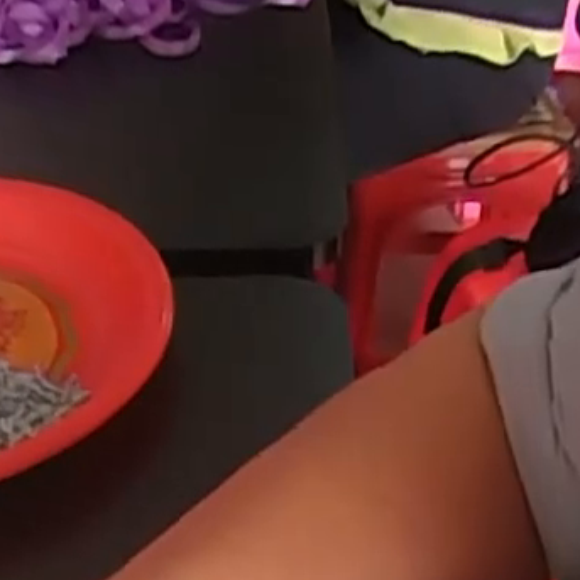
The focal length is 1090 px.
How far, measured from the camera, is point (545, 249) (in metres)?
0.981

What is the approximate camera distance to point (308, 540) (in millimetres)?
289

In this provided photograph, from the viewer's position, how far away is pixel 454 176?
4.338 feet

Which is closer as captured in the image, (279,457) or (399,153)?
(279,457)

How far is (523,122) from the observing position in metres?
1.297

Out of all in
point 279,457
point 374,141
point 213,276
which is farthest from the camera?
point 374,141

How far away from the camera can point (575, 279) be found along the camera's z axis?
337 mm

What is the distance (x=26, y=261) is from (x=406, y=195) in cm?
77.6

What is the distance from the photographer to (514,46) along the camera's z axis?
3.930 ft

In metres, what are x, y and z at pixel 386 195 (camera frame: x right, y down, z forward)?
(0.104, -0.102, 1.224)

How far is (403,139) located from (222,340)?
704 mm

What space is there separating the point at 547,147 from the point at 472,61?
0.120 metres

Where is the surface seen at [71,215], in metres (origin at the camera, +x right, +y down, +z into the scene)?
(-0.106, -0.036, 0.526)

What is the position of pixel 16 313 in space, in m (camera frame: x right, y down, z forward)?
(-0.124, 0.010, 0.485)

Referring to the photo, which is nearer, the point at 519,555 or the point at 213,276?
the point at 519,555

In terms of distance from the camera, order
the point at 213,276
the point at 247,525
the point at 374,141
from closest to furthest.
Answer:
the point at 247,525 → the point at 213,276 → the point at 374,141

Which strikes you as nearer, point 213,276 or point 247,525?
point 247,525

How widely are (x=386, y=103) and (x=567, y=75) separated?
82.3 centimetres

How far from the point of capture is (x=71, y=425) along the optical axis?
0.410m

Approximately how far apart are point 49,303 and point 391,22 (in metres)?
0.776

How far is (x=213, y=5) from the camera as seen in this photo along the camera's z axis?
79.1 cm

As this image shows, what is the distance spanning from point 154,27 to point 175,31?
0.58 inches

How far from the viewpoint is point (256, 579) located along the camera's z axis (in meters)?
0.274
